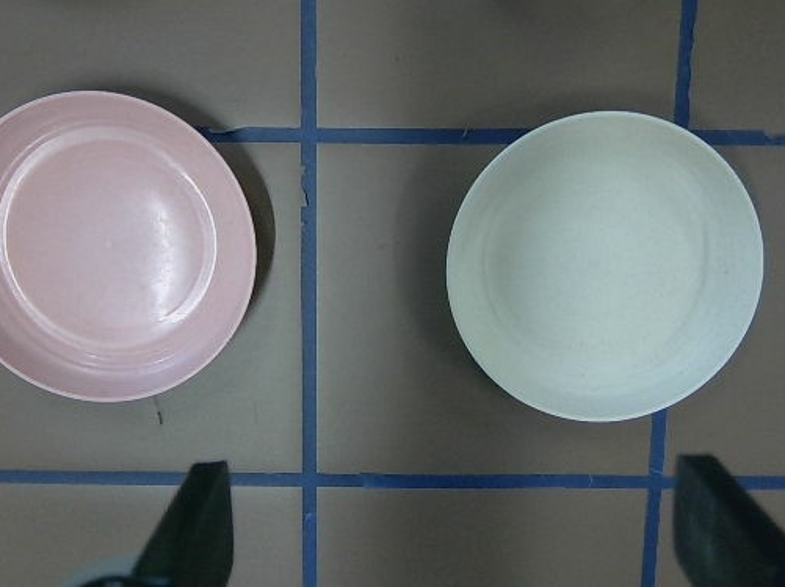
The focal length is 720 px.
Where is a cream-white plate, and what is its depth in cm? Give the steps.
Location: (604, 266)
Endpoints: (492, 379), (718, 153)
Size in pixels = √((718 − 492)² + (379 − 153)²) = 320 px
Real size ≈ 20.2 cm
Distance from the camera = focal length × real size / size in pixels = 720 × 20.2 / 320 = 45.5 cm
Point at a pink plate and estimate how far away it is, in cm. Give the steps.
Location: (99, 241)
Endpoints: (98, 91), (98, 401)
Size in pixels = 401 − 91 = 310 px
Real size ≈ 21.0 cm
Distance from the camera = focal length × real size / size in pixels = 720 × 21.0 / 310 = 48.8 cm
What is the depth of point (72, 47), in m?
0.471
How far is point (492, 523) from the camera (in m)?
0.517
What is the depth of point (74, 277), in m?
0.493
